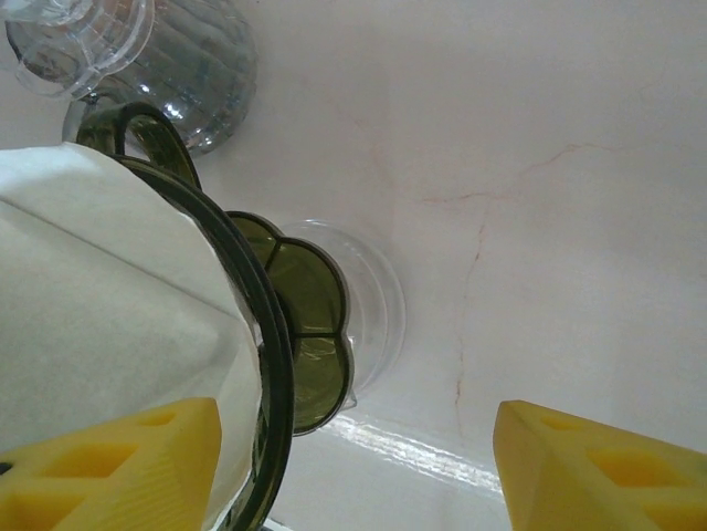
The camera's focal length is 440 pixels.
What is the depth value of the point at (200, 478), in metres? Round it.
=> It's 0.08 m away.
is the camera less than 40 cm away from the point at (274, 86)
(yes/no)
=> yes
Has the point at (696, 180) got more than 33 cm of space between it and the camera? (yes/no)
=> no
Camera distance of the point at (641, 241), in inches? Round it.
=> It's roughly 9 in from the lens.
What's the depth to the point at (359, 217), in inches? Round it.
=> Estimated at 10 in.
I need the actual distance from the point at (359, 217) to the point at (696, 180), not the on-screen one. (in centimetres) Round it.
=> Roughly 17 cm.
